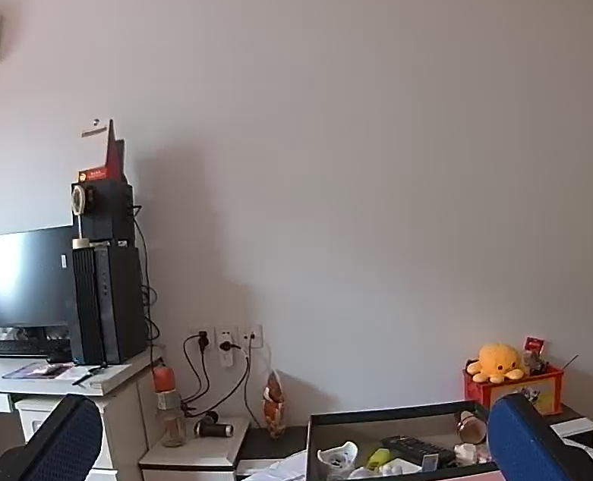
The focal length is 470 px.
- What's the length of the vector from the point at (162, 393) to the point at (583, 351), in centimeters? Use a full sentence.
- distance from the point at (162, 393) to the point at (583, 351) is roughly 159.1 centimeters
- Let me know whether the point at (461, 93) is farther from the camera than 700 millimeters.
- yep
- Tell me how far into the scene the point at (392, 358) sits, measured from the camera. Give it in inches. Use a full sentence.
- From the viewpoint of this photo, the point at (392, 358) is 63.7 inches away.
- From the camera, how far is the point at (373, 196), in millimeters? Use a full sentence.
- The point at (373, 196) sits 1659 millimeters from the camera.
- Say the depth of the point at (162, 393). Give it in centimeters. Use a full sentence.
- Relative to the camera, the point at (162, 393) sits at a depth of 134.7 centimeters.
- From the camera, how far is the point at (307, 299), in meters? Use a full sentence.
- Measured from the camera, the point at (307, 299) is 1.641 meters away.
